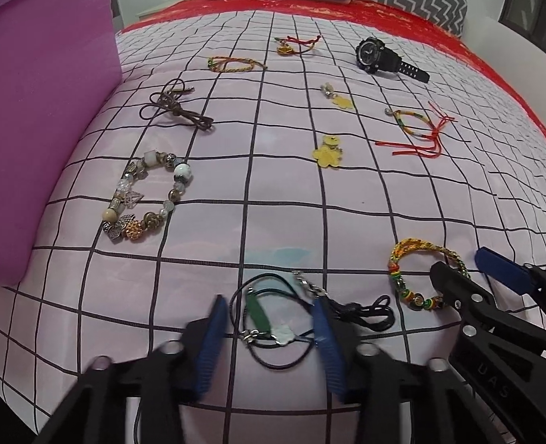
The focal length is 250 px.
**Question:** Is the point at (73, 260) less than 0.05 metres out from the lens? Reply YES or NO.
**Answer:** NO.

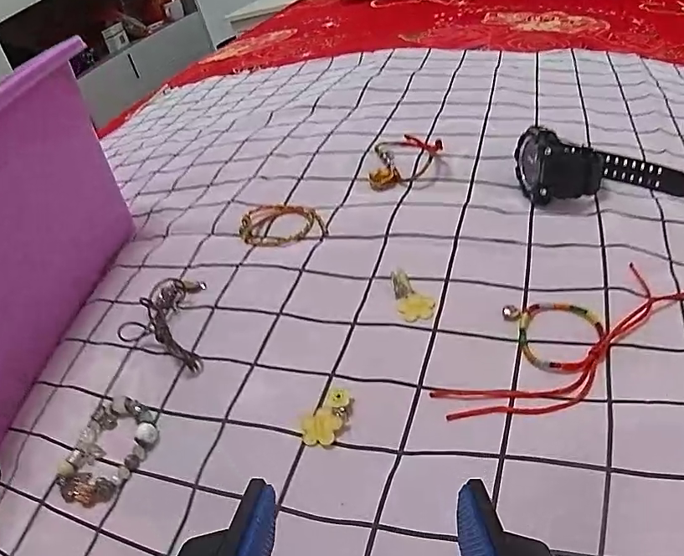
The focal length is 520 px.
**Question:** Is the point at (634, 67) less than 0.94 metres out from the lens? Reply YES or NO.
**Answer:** YES.

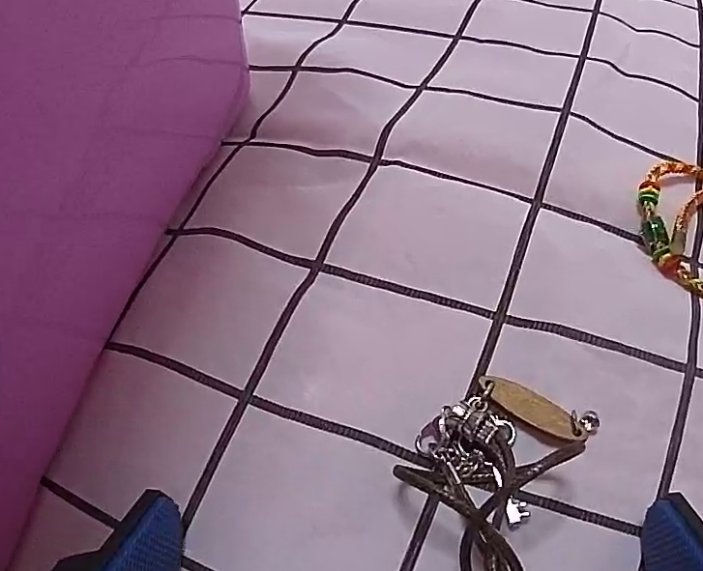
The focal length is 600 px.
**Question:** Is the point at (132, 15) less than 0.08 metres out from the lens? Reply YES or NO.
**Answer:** NO.

